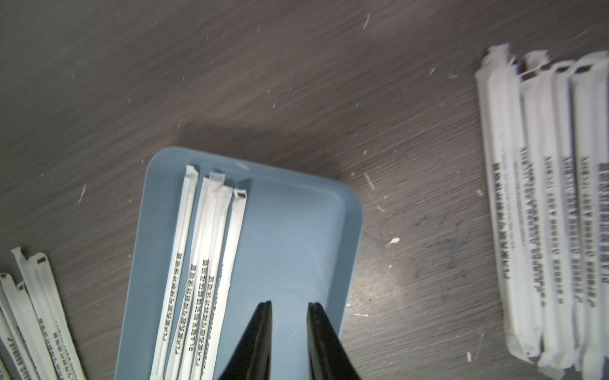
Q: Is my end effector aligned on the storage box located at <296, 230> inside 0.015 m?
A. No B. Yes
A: A
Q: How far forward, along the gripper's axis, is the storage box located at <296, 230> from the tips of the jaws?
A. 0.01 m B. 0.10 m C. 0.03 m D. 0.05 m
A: B
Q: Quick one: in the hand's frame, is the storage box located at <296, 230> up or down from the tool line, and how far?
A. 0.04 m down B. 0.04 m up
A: A
